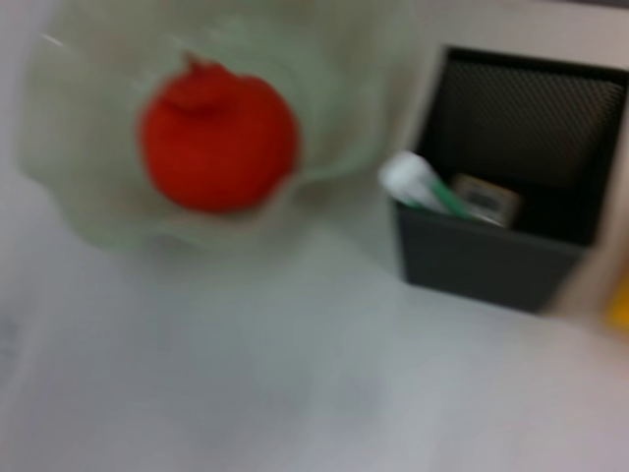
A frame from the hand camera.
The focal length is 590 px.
Operator: How far back from the lens is the spot at <168, 324>?
Robot: Relative to the camera, the spot at <168, 324> sits at a depth of 12.9 inches.
Operator: How far would I have to move to get from the spot at <141, 455> to the spot at <264, 78> in a straight line?
Robot: The distance of the spot at <141, 455> from the spot at <264, 78> is about 8.9 inches.
Operator: What distance is the spot at <144, 79> from the camera at?
Robot: The camera's distance to the spot at <144, 79> comes out to 15.0 inches.
